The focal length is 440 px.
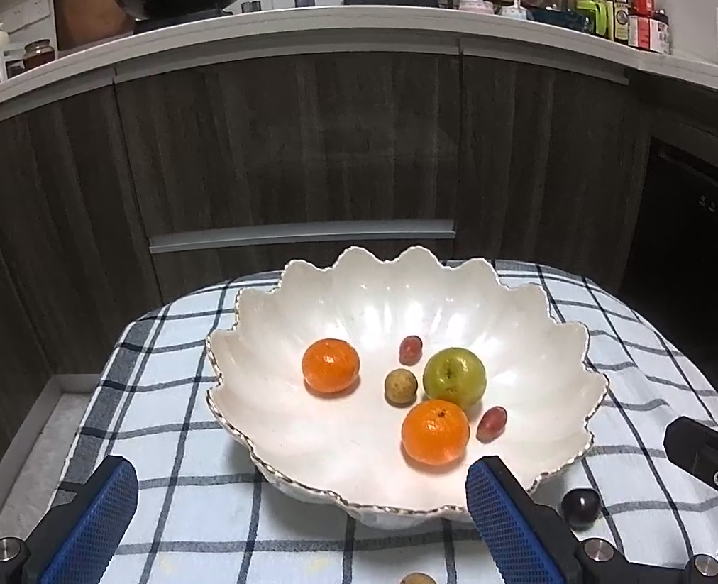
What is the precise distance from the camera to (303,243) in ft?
2.629

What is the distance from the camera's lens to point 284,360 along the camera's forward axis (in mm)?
352

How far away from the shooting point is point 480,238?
82.4 centimetres

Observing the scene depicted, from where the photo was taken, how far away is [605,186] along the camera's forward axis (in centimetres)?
77.2

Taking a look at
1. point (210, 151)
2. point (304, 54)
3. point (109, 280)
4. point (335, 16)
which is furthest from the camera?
point (109, 280)

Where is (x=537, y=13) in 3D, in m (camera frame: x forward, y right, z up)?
(0.730, 0.394, 0.595)

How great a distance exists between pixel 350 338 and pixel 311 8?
517 millimetres

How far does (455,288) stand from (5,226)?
90.0 cm

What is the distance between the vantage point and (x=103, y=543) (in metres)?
0.072

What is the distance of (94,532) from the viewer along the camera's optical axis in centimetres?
6.8

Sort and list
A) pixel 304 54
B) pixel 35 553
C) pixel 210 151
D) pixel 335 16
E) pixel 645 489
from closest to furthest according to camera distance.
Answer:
pixel 35 553, pixel 645 489, pixel 335 16, pixel 304 54, pixel 210 151

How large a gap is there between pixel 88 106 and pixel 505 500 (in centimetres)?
82.9

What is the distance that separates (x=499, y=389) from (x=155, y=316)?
0.353 m

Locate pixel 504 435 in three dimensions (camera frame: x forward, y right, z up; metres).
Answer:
(0.300, 0.111, -0.103)

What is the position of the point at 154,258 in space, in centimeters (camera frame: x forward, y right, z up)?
(78.9, -39.8, 7.3)

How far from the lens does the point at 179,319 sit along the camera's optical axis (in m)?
0.431

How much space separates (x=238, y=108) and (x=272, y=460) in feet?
1.984

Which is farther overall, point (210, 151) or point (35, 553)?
point (210, 151)

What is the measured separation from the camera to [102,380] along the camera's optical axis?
0.332 m

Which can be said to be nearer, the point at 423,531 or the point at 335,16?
the point at 423,531

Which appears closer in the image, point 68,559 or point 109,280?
point 68,559

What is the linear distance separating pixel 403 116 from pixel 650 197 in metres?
0.509

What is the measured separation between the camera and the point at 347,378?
328 mm
